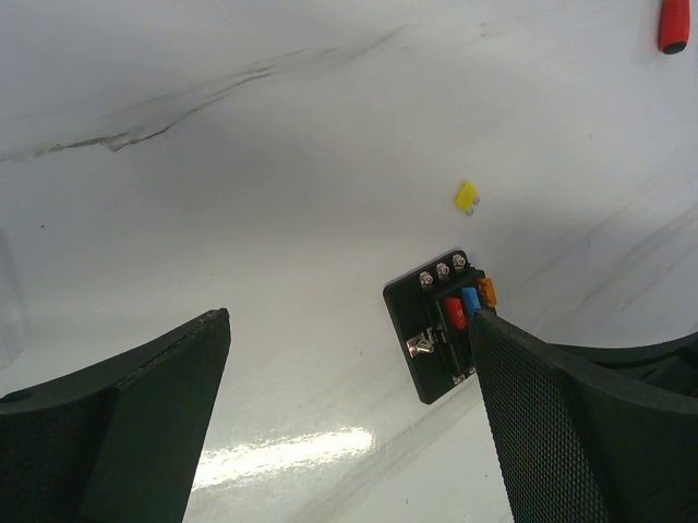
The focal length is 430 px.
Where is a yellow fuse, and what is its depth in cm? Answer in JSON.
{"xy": [466, 196], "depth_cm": 30.4}
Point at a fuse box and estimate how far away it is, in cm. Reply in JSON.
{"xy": [425, 328], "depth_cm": 28.0}
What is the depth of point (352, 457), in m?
0.263
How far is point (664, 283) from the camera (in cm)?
43.2
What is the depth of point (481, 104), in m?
0.311
